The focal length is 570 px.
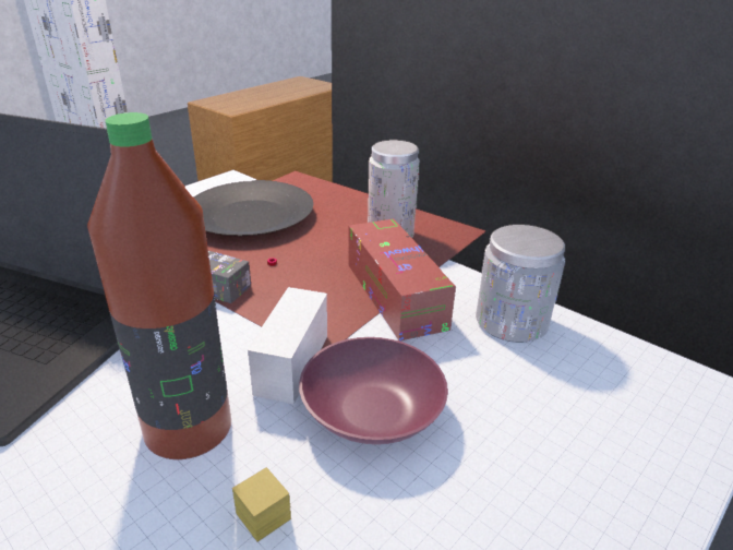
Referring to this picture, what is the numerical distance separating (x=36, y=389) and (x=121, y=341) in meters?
0.198

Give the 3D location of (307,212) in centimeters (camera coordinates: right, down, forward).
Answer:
(-9.9, -10.4, 93.3)

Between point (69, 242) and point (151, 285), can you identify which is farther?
point (69, 242)

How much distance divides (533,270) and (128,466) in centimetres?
46.2

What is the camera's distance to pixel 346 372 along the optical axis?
0.618 m

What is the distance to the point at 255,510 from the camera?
0.444m

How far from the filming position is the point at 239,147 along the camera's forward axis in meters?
2.073

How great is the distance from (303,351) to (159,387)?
16.5 centimetres

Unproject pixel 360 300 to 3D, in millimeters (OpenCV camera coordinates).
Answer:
(-9, 34, 756)

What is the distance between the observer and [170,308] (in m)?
0.438

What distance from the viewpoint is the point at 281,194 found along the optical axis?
3.330 ft

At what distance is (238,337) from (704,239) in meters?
0.718

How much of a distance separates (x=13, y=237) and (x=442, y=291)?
0.589m

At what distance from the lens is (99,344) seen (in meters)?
0.645

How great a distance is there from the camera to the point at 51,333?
2.160ft

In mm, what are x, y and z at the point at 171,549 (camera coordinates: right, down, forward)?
(-158, 222, 448)

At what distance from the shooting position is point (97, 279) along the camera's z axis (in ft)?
2.382

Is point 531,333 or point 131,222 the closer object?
point 131,222

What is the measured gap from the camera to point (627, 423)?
23.07 inches

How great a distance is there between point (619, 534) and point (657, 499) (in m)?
0.058
